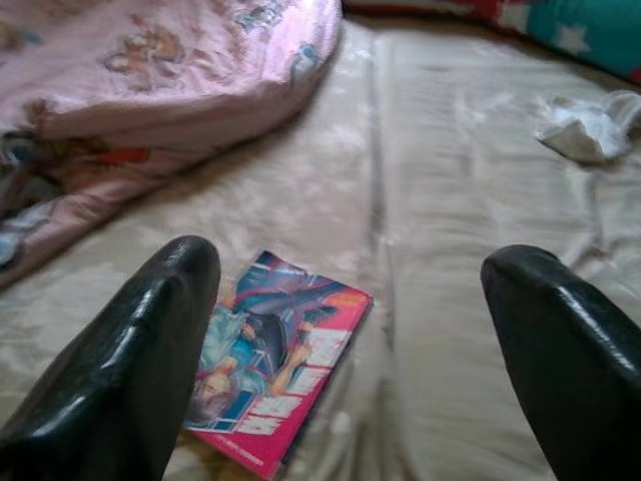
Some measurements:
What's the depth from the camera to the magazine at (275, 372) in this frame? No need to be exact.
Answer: 13 inches
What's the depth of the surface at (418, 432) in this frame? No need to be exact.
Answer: 12 inches
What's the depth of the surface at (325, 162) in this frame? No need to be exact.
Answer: 21 inches
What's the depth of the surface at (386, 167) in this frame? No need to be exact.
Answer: 21 inches
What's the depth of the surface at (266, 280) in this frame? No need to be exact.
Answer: 16 inches
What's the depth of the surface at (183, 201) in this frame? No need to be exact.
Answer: 19 inches
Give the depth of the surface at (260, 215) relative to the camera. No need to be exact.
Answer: 18 inches
